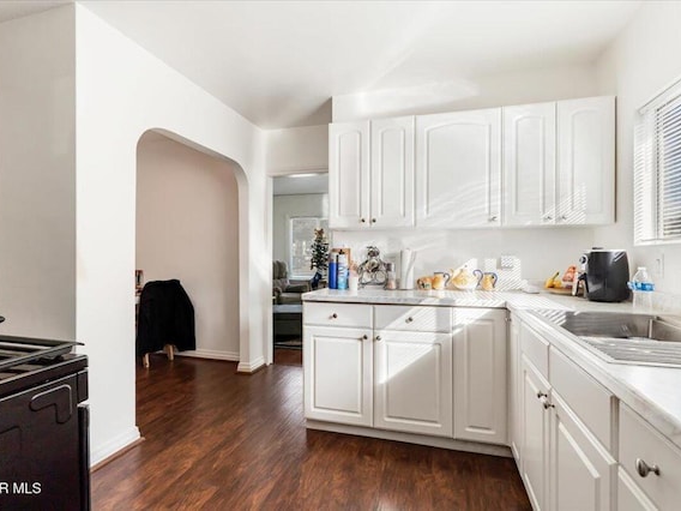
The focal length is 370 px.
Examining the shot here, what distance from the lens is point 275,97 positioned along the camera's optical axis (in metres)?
3.21

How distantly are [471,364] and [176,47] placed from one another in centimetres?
273

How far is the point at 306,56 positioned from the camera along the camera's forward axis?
2567mm

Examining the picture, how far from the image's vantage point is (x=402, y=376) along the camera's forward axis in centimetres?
228

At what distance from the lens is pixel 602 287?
2092mm

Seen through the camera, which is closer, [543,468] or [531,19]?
[543,468]

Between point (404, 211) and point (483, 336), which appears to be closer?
point (483, 336)

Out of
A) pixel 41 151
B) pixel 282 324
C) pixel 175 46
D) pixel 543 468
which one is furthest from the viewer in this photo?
pixel 282 324

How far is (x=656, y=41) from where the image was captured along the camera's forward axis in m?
1.90

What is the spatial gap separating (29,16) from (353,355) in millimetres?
2726

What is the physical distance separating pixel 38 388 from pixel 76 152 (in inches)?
63.6

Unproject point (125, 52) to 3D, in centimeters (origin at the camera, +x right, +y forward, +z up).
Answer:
(-134, 231, 127)

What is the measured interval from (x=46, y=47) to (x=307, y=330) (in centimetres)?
222

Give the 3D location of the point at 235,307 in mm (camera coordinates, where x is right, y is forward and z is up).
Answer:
(-1181, 4172, -586)

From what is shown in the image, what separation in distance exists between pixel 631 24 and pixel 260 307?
144 inches

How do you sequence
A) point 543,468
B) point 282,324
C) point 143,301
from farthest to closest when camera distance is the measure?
point 282,324, point 143,301, point 543,468

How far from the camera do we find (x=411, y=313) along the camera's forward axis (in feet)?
7.46

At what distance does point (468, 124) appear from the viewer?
2.59 m

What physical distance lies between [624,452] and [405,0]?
7.13 feet

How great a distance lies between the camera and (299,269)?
8.45 meters

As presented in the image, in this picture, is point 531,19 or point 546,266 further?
point 546,266

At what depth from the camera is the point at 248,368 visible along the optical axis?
12.4 ft

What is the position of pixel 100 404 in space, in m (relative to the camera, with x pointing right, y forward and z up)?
(-1.37, 2.11, -0.85)
